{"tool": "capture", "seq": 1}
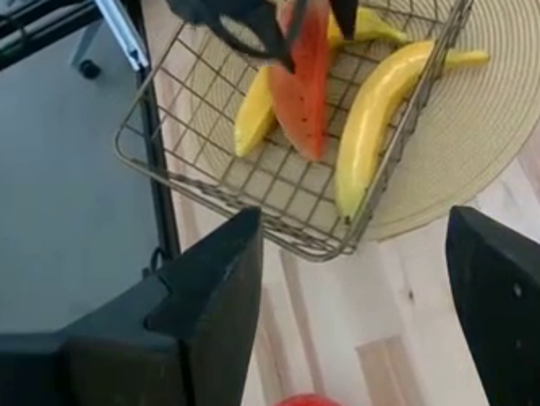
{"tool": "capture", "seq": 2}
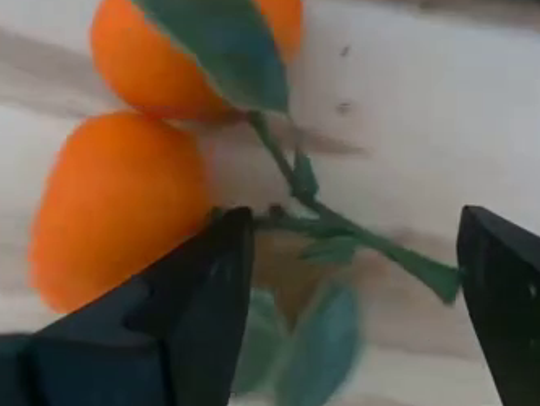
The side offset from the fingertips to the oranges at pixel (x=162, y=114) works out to 4.3 cm to the left.
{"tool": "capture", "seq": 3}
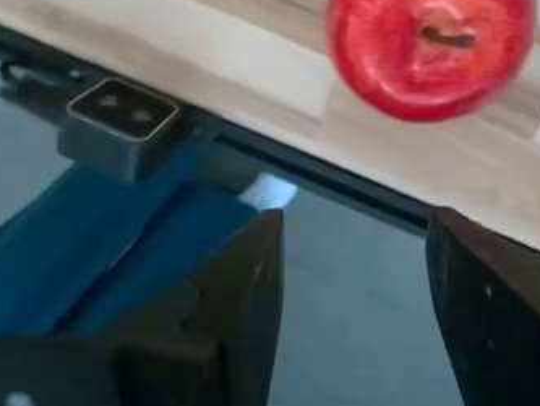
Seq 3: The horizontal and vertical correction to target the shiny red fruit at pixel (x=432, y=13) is 3.2 cm to the right and 3.4 cm up.
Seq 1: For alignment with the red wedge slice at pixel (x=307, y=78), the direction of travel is left.
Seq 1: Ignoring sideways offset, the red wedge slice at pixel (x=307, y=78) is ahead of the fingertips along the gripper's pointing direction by 34.8 cm.
